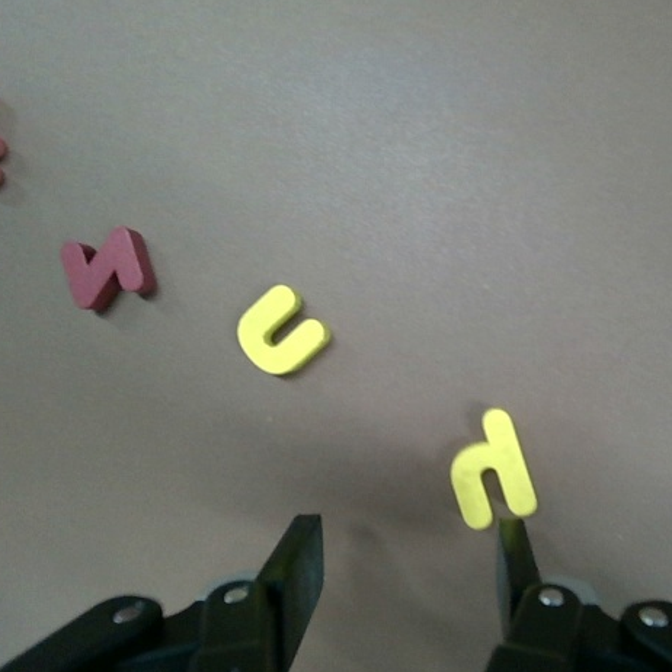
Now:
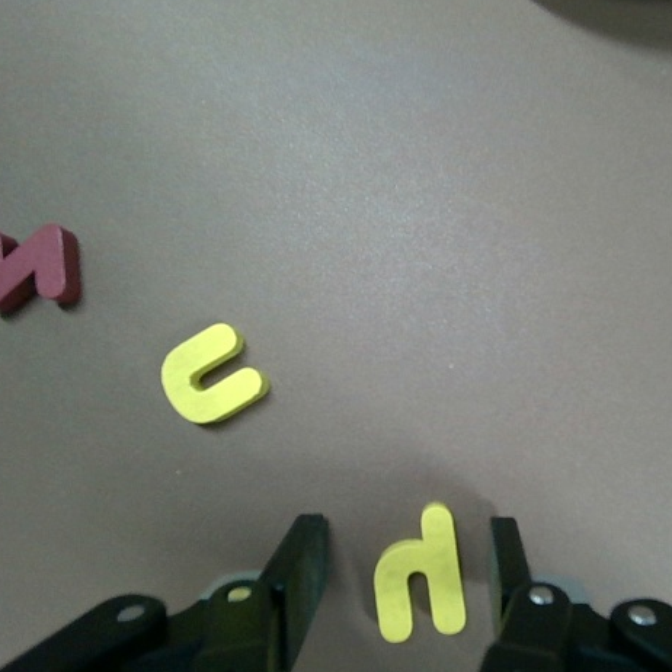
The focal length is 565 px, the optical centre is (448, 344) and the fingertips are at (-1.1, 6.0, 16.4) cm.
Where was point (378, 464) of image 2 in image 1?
[438, 384]
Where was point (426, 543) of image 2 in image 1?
[491, 443]
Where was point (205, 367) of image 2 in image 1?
[274, 325]
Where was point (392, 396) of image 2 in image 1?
[438, 322]
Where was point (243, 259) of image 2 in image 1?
[285, 226]
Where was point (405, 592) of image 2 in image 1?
[480, 487]
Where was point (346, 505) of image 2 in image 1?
[417, 424]
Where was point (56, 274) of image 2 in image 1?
[132, 269]
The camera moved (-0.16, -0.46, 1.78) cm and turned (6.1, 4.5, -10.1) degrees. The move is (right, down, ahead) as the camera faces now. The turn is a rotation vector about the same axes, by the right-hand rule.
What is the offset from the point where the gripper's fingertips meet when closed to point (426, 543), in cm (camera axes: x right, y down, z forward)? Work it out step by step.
Same point in image 1: (491, 443)
Lens distortion: small
Without the rotation = (491, 443) rotated by (-6.1, -4.5, 10.1) degrees = (423, 508)
Parallax in y = 508 - 543 = -35 px
Pixels from centre = 508 - 344 = 164 px
Depth = (focal length * move down - pixels from centre * move ahead) / parallax = (565 * (-0.46) - 164 * 1.78) / (-35) = (-259.9 - 291.92) / (-35) = -551.82 / (-35) = 15.8 cm
Right of the camera = (x - centre x) * depth / focal length = (426 - 448) * 15.8 / 565 = -0.6 cm
Down from the camera = (y - centre y) * depth / focal length = (543 - 344) * 15.8 / 565 = 5.6 cm
From the fingertips = (right, down, depth) - fingertips = (-0.6, 5.6, 15.8) - (-1.1, 6.0, 16.4) = (0.5, -0.4, -0.6) cm
Is that point where the fingertips would close? yes
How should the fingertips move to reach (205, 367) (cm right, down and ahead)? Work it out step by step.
Same point in image 1: (274, 325)
Lens distortion: small
Without the rotation = (274, 325) rotated by (-6.1, -4.5, 10.1) degrees = (225, 350)
Parallax in x = 225 - 205 = 20 px
Pixels from centre = 225 - 448 = -223 px
Depth = (focal length * move right - pixels from centre * move ahead) / parallax = (565 * (-0.16) - (-223) * 1.78) / 20 = (-90.4 - (-396.94)) / 20 = 306.54 / 20 = 15.3 cm
Right of the camera = (x - centre x) * depth / focal length = (205 - 448) * 15.3 / 565 = -6.6 cm
Down from the camera = (y - centre y) * depth / focal length = (367 - 344) * 15.3 / 565 = 0.6 cm
From the fingertips = (right, down, depth) - fingertips = (-6.6, 0.6, 15.3) - (-1.1, 6.0, 16.4) = (-5.5, -5.4, -1.1) cm
Is that point where the fingertips would close? no
